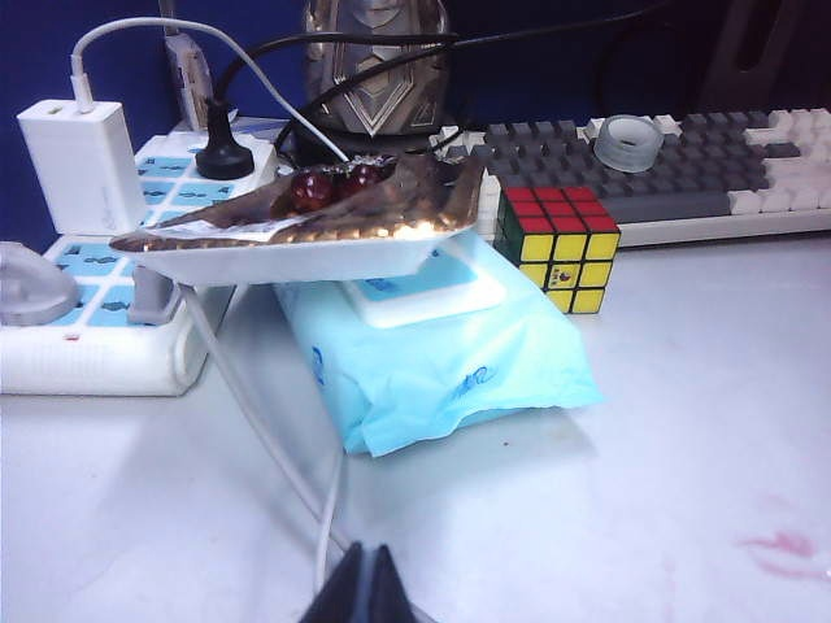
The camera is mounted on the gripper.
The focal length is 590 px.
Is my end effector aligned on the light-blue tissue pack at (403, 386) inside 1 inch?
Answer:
No
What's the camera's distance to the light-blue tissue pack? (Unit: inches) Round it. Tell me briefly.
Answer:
That's 10 inches.
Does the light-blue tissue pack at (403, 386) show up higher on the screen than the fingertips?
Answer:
Yes.
